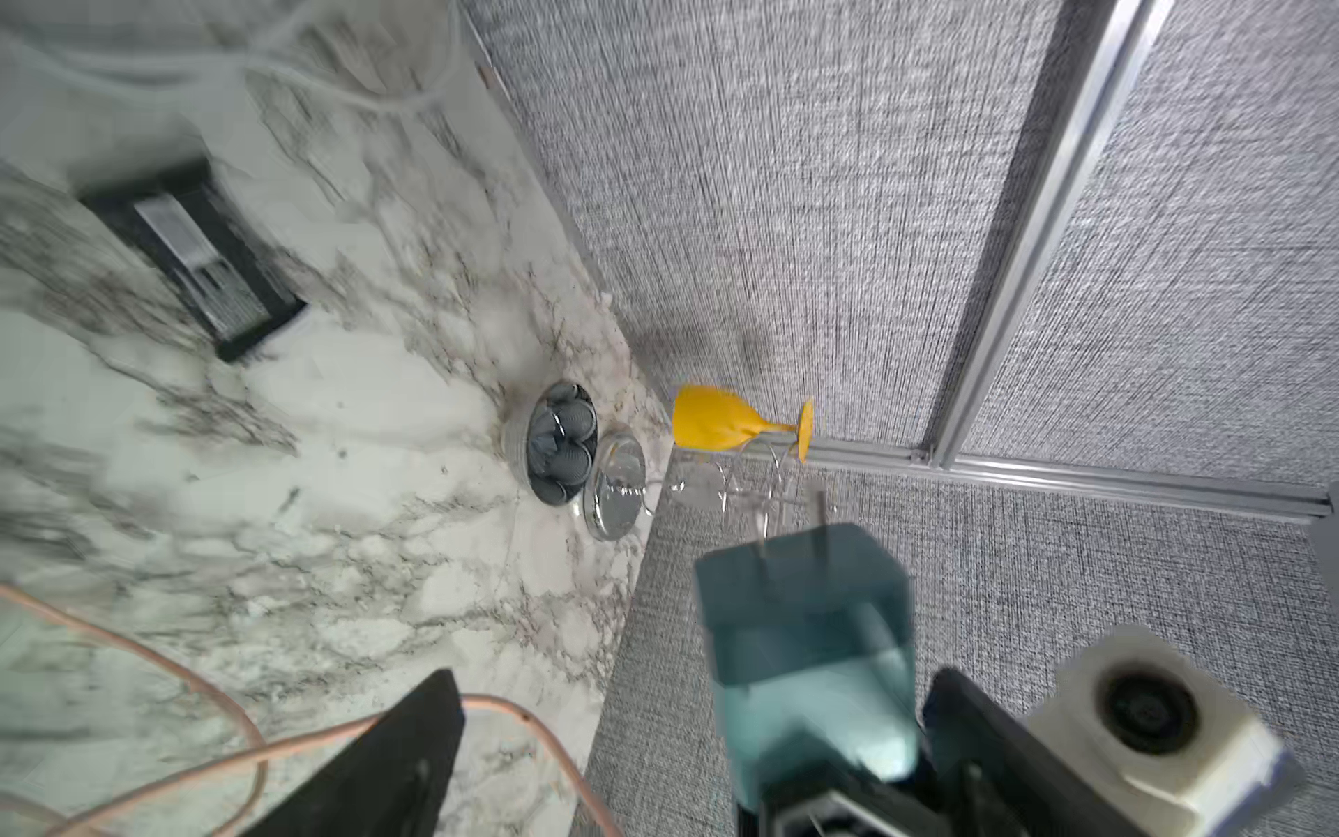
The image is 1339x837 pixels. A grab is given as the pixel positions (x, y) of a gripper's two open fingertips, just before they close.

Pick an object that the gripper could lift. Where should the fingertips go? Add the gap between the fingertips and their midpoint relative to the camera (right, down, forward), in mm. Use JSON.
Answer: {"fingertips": [[242, 786], [260, 722]], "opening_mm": 32, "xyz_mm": [-256, 181, 275]}

